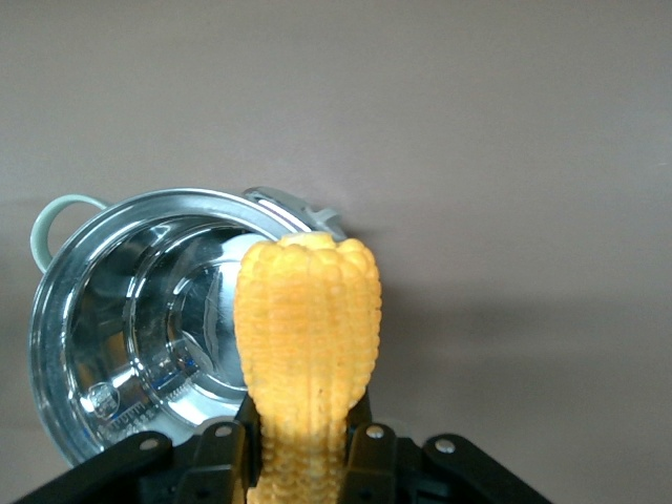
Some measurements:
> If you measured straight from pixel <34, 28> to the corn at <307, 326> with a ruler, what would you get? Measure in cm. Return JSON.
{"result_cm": 49.7}
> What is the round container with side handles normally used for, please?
Cooking or holding food
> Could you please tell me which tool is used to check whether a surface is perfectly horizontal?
A spirit level
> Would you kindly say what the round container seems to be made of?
It seems to be made of shiny metal.
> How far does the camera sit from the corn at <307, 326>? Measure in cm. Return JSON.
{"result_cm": 12.0}
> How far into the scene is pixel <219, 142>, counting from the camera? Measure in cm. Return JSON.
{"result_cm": 40.2}
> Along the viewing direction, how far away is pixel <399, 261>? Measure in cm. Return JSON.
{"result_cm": 39.0}
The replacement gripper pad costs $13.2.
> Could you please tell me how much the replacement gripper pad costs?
$13.2
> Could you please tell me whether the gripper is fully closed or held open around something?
Held open around something
